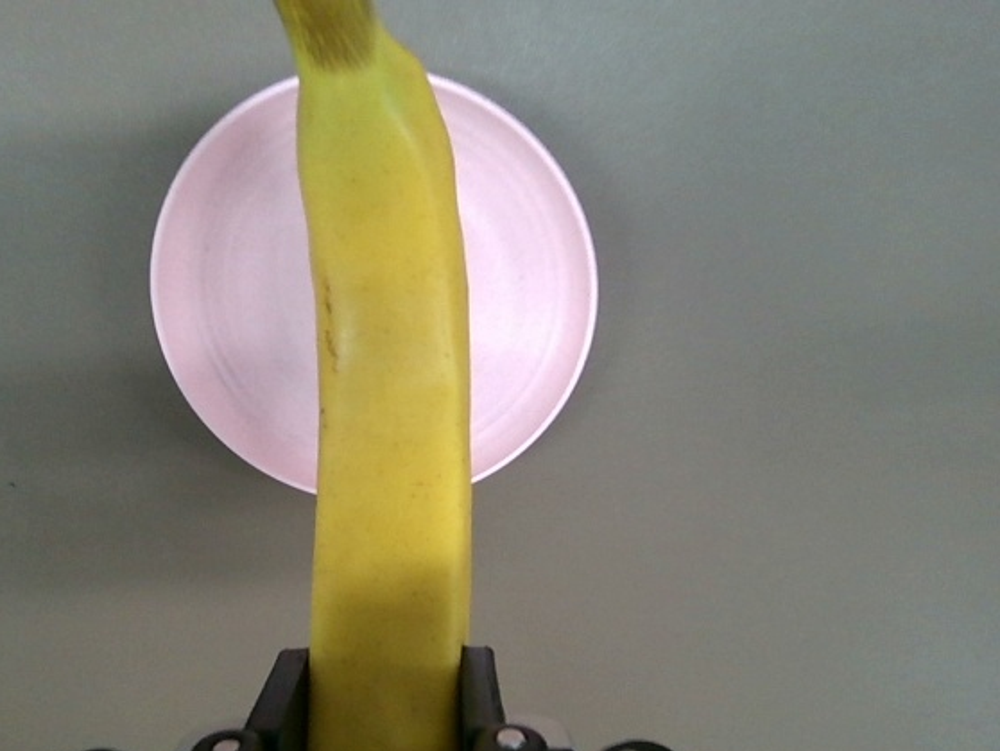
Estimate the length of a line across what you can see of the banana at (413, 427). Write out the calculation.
Actual span ≈ 2.9 cm
Opposite edges: (320, 431), (468, 426)
Span in pixels = √((468 - 320)² + (431 - 426)²) = 148 px
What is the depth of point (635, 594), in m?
0.408
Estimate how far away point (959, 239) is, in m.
0.324
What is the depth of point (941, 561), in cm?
40.2
